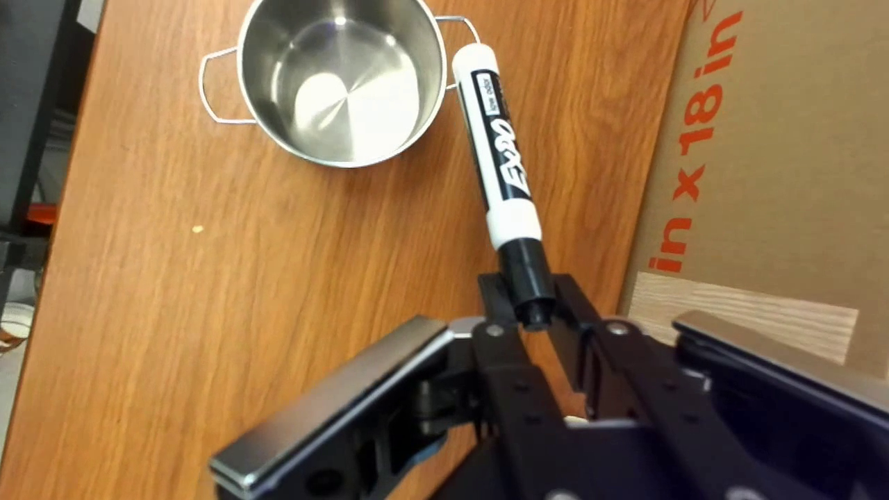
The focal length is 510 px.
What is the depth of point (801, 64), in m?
0.237
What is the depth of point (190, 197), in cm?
29.1
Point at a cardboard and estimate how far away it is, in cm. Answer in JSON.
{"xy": [764, 223], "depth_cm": 24.1}
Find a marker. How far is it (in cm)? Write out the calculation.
Pixel: (514, 223)
Edges: (482, 192), (527, 181)
Size in pixels = sqrt((527 - 482)**2 + (192 - 181)**2) = 46 px
True size ~ 1.6 cm
Depth = focal length * true size / size in pixels = 510 * 1.6 / 46 = 17.7 cm
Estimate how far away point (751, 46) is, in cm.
26.9
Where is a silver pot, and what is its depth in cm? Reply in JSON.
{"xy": [341, 57], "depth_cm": 29.7}
